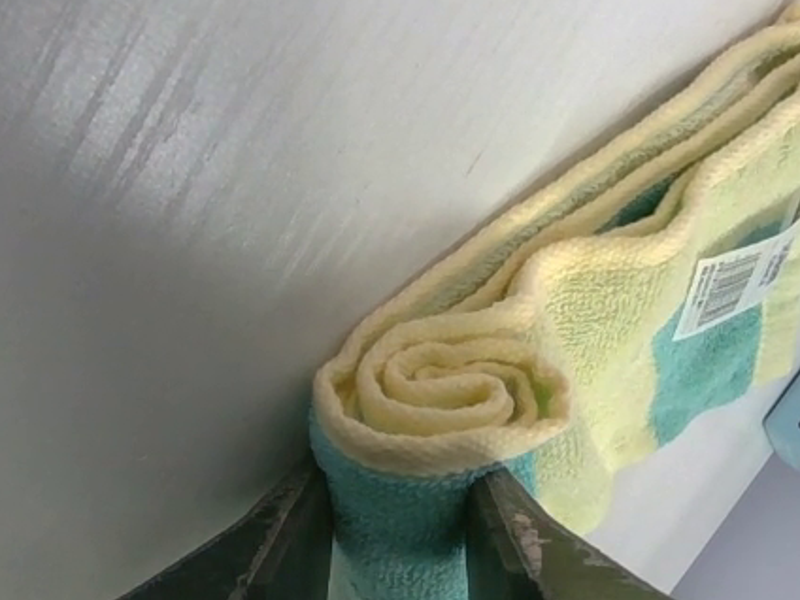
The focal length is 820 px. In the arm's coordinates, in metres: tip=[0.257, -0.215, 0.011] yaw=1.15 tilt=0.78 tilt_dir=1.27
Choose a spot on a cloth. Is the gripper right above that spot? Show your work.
Cloth: pixel (519, 366)
Spot straight below the gripper: (353, 436)
Gap right in the picture ≈ 0.020 m
Gap up in the picture ≈ 0.018 m
Picture right, in the arm's axes = (cos(yaw), sin(yaw)) = (cos(1.15), sin(1.15)) = (0.408, 0.913)
Picture up, in the arm's axes = (-sin(yaw), cos(yaw)) = (-0.913, 0.408)
Move = gap right * picture right + gap up * picture up = 0.020 * (0.408, 0.913) + 0.018 * (-0.913, 0.408) = (-0.008, 0.026) m
New position = tip + move = (0.257, -0.215) + (-0.008, 0.026) = (0.249, -0.189) m
Length of the move = sqrt((-0.008)^2 + 0.026^2) = 0.027 m
Lined up (within 0.02 m)? 0.027 >= 0.02, so no
